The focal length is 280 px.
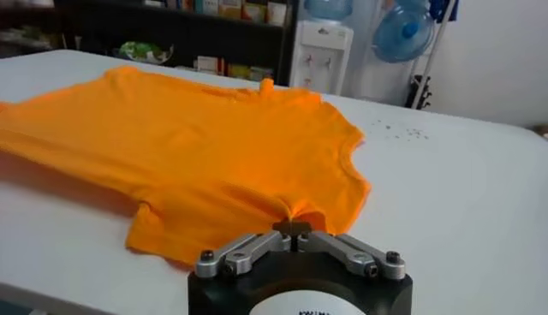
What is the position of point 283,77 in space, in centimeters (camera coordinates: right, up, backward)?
(4.2, 52.8, -180.1)

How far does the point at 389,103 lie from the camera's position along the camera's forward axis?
1895mm

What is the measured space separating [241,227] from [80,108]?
37.2 centimetres

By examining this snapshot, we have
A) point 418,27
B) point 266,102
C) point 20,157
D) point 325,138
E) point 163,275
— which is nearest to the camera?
point 163,275

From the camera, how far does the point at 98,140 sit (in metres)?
0.380

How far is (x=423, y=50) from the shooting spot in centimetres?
137.1

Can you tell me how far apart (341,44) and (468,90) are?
3.100 feet

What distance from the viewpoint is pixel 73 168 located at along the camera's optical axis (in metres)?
0.304

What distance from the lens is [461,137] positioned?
0.551m

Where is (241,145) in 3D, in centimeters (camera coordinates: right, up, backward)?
(-5.3, 2.1, -41.6)

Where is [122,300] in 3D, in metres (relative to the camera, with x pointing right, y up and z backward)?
(-0.112, -0.101, -0.203)

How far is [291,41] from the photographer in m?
1.644

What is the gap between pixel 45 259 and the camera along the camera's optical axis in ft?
0.734

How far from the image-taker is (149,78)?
600mm

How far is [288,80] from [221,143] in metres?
1.455

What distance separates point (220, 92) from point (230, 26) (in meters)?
1.461

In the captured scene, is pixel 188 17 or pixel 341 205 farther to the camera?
pixel 188 17

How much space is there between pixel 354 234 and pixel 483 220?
173mm

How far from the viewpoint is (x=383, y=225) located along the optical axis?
1.003ft

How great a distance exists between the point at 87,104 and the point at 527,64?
7.177 ft

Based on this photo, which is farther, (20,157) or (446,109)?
(446,109)

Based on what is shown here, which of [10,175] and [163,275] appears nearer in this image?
[163,275]

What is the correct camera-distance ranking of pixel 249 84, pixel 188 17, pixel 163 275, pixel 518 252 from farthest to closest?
pixel 188 17 → pixel 249 84 → pixel 518 252 → pixel 163 275
